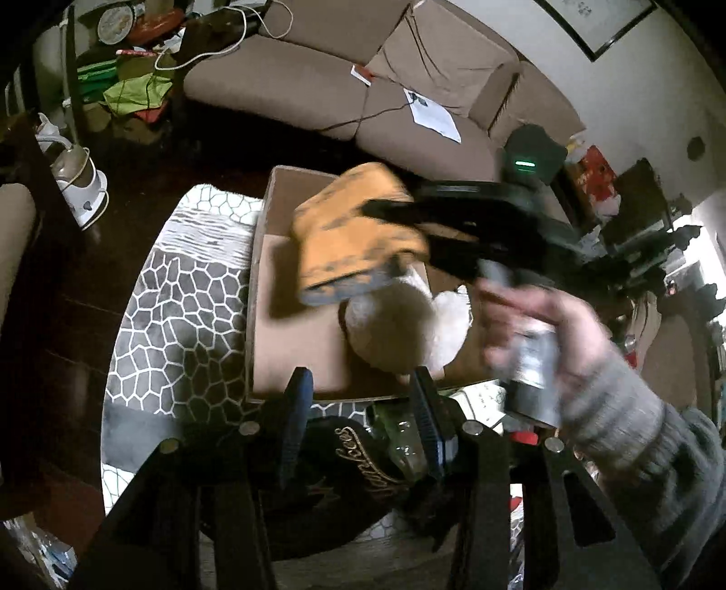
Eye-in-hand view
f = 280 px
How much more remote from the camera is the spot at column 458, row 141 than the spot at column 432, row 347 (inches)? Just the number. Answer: 21.8
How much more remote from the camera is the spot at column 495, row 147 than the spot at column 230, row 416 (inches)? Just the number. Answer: 30.2
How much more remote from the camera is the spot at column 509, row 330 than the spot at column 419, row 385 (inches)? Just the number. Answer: 3.2
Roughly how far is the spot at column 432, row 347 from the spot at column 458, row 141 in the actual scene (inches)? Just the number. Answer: 36.2
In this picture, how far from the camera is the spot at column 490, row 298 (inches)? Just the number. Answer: 7.4
